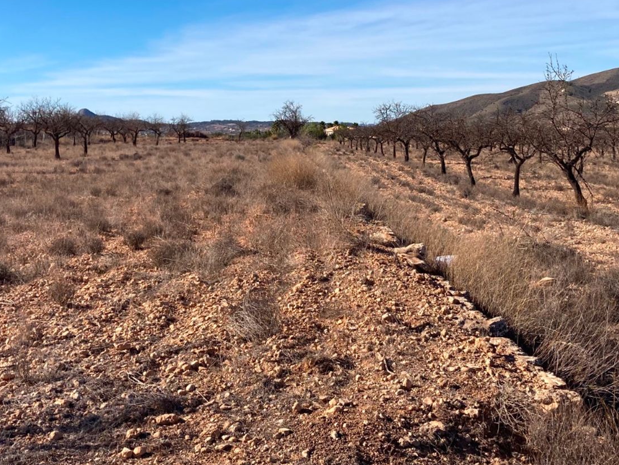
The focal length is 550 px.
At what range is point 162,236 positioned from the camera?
1049 cm

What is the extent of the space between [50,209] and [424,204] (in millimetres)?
10405

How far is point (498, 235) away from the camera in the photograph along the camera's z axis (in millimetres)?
11313

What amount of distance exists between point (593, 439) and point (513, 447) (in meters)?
0.53

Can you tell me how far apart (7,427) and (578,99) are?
59.9 ft

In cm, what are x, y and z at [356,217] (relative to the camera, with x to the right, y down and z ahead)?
(93, -32, 1069)

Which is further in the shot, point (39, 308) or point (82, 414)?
point (39, 308)

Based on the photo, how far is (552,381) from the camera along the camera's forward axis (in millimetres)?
4551

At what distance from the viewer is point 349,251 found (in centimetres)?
828

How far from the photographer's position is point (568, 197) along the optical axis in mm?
20562

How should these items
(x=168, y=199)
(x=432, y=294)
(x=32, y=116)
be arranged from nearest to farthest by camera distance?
(x=432, y=294) → (x=168, y=199) → (x=32, y=116)

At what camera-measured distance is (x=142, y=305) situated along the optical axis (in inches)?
281

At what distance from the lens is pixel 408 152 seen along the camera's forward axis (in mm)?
42263

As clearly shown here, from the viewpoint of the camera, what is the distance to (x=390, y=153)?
51.8m

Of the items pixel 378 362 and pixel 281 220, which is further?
pixel 281 220

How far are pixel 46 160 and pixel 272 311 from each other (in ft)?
111

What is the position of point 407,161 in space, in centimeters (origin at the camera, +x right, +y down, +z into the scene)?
(705, -513, 3886)

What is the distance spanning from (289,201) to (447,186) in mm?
13182

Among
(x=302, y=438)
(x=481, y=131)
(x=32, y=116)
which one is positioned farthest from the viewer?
(x=32, y=116)

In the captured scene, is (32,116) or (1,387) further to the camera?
(32,116)

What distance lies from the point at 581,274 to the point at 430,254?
273 centimetres

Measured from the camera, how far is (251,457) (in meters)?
3.76

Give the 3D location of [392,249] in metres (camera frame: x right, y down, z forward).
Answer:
(1.30, 0.24, 8.60)
